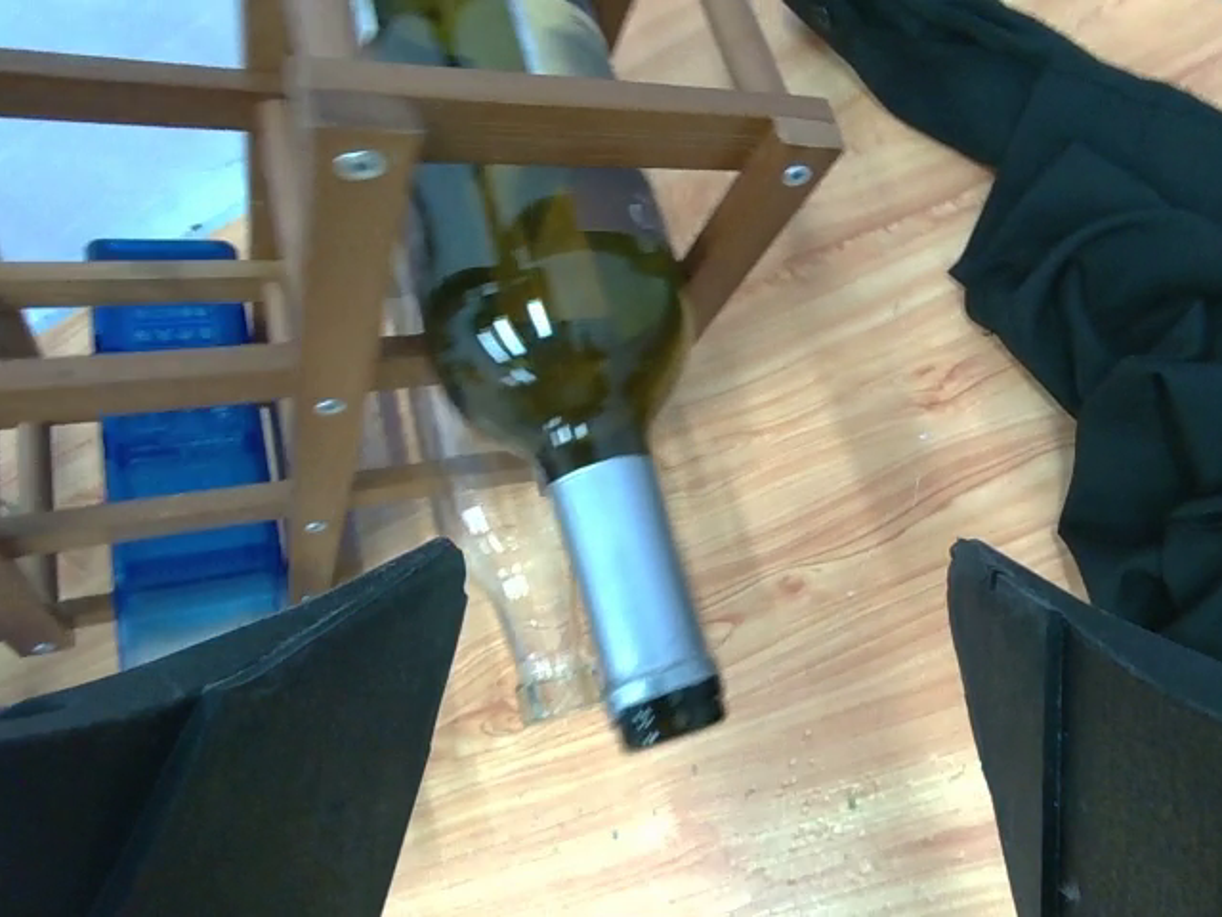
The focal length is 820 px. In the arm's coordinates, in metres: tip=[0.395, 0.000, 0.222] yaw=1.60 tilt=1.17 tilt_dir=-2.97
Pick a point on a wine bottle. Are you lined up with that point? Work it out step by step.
Wine bottle: at (550, 287)
Where the gripper would land if lowered vertically: (881, 634)
Gap right in the picture ≈ -0.051 m
Gap up in the picture ≈ 0.075 m
Picture right, in the arm's axes = (cos(yaw), sin(yaw)) = (cos(1.60), sin(1.60)) = (-0.029, 1.000)
Picture up, in the arm's axes = (-sin(yaw), cos(yaw)) = (-1.000, -0.029)
Move = gap right × picture right + gap up × picture up = -0.051 × (-0.029, 1.000) + 0.075 × (-1.000, -0.029) = (-0.074, -0.053) m
New position = tip + move = (0.395, 0.000) + (-0.074, -0.053) = (0.321, -0.053) m
Length of the move = √((-0.074)² + (-0.053)²) = 0.091 m
Lined up (within 0.02 m)? 0.091 ≥ 0.02, so no
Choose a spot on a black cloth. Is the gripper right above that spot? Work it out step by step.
Black cloth: at (1163, 214)
Where the gripper would land if lowered vertically: (881, 634)
Gap right in the picture ≈ 0.116 m
Gap up in the picture ≈ 0.145 m
Picture right, in the arm's axes = (cos(yaw), sin(yaw)) = (cos(1.60), sin(1.60)) = (-0.029, 1.000)
Picture up, in the arm's axes = (-sin(yaw), cos(yaw)) = (-1.000, -0.029)
Move = gap right × picture right + gap up × picture up = 0.116 × (-0.029, 1.000) + 0.145 × (-1.000, -0.029) = (-0.148, 0.112) m
New position = tip + move = (0.395, 0.000) + (-0.148, 0.112) = (0.247, 0.112) m
Length of the move = √((-0.148)² + 0.112²) = 0.186 m
Lined up (within 0.02 m)? 0.186 ≥ 0.02, so no
